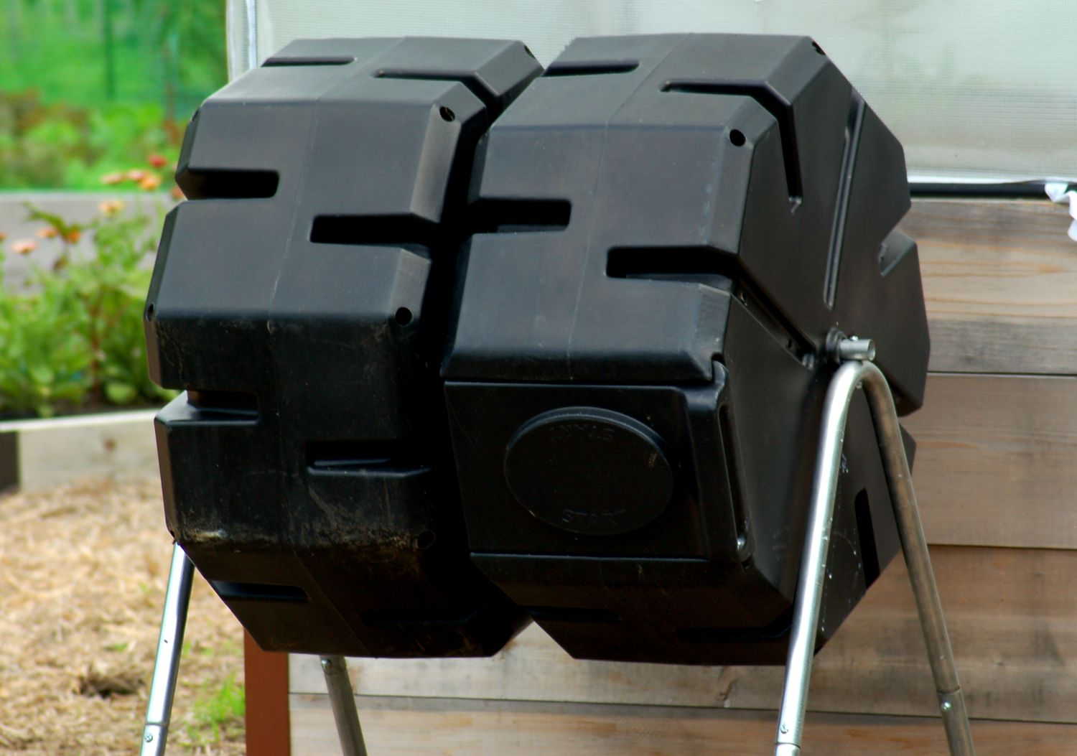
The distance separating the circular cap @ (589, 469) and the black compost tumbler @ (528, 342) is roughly 0.13 m.
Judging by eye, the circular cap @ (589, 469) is 1.64 m from the camera.
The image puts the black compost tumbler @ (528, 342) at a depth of 1.63 m.
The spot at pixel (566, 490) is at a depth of 1.66 m.
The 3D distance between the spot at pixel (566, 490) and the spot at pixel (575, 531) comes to 0.04 m.
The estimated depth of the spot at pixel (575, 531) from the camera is 1.67 m.
